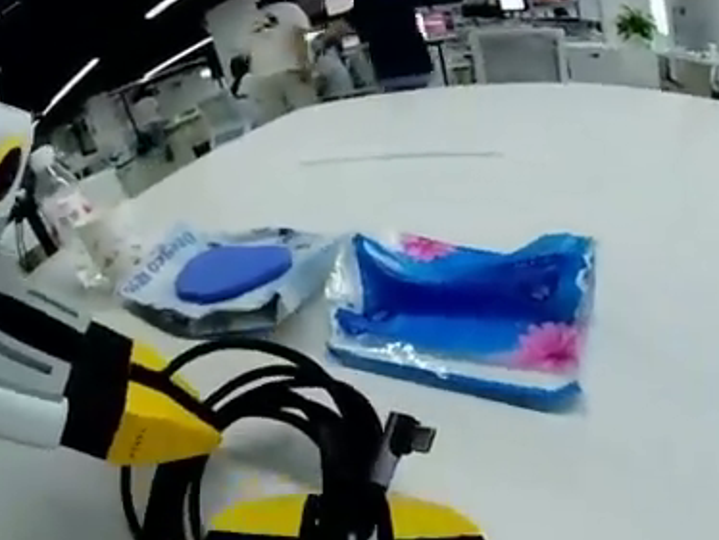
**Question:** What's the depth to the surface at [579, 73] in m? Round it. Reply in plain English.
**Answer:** About 2.3 m.

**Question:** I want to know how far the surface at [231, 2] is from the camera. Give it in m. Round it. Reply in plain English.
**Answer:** 4.6 m or so.

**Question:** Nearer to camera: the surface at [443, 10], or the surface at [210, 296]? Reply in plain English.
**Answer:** The surface at [210, 296], by the look of it.

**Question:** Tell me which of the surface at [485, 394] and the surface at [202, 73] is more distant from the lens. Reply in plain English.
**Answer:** Farther: the surface at [202, 73]

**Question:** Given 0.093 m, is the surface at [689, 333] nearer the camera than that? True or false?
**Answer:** false

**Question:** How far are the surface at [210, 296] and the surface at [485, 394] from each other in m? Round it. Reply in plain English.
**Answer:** Around 0.2 m, point to point.

